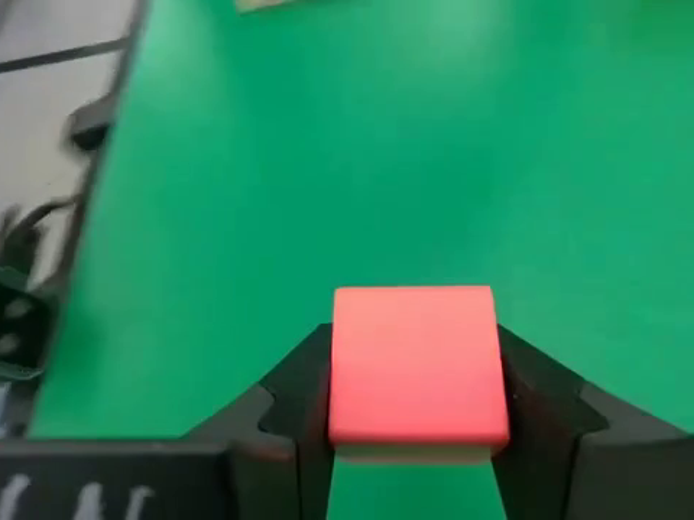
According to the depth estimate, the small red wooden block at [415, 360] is nine centimetres from the camera.
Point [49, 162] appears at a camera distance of one hundred fifty-two centimetres.
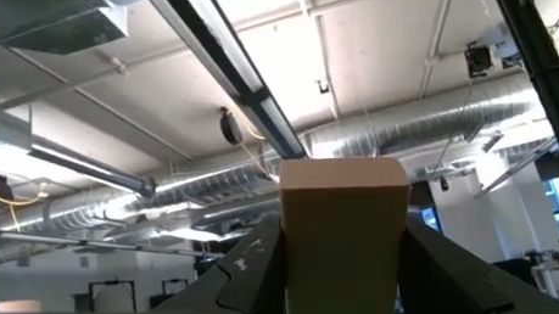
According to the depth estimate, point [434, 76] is three hundred forty-six centimetres from the camera.
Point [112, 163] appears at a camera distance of three hundred ninety-three centimetres.
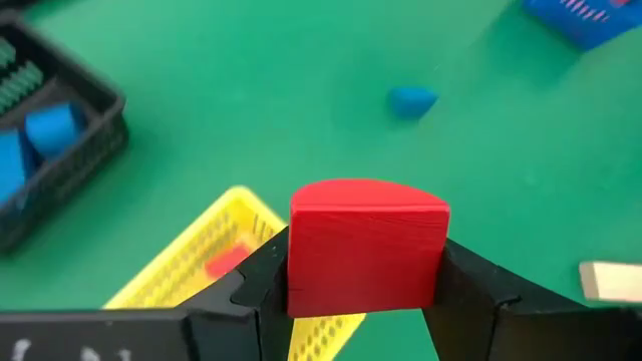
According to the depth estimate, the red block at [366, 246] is eight centimetres from the camera.
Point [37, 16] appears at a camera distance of twenty-eight centimetres.
